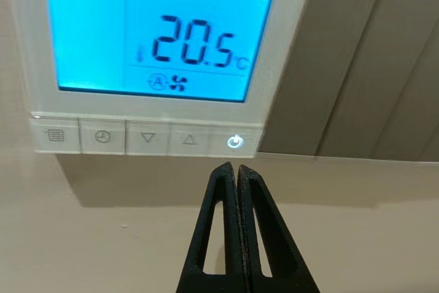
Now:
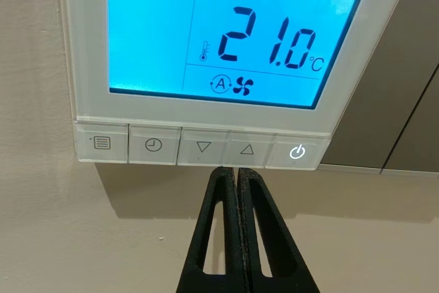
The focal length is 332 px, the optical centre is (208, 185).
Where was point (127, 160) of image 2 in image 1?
[80, 150]
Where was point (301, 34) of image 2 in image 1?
[223, 37]
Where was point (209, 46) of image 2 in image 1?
[144, 49]
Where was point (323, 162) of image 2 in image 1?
[260, 150]
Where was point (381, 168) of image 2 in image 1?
[314, 155]
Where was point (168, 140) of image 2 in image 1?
[115, 132]
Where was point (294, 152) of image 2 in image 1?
[232, 142]
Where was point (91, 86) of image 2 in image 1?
[42, 84]
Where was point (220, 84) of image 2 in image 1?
[157, 82]
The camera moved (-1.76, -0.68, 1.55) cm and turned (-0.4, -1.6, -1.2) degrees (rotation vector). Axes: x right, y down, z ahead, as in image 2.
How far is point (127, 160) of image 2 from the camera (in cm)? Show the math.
In image 1: (80, 150)
Lens distortion: small
Corrected for the turn = (80, 150) rotated by (0.4, 1.6, 1.2) degrees = (91, 145)
Shift in x = 91 - 127 = -36 px
Pixels from centre = 91 - 208 = -117 px
Depth = (focal length · move right - pixels from centre · move ahead) / shift = (332 · (-1.76) - (-117) · 1.55) / (-36) = (-584.32 - (-181.35)) / (-36) = -402.97 / (-36) = 11.2 cm
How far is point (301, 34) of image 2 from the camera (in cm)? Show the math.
In image 1: (223, 37)
Lens distortion: small
Corrected for the turn = (223, 37) rotated by (0.4, 1.6, 1.2) degrees = (236, 34)
Shift in x = 236 - 301 = -65 px
Pixels from centre = 236 - 208 = 28 px
Depth = (focal length · move right - pixels from centre · move ahead) / shift = (332 · (-1.76) - 28 · 1.55) / (-65) = (-584.32 - 43.4) / (-65) = -627.72 / (-65) = 9.7 cm
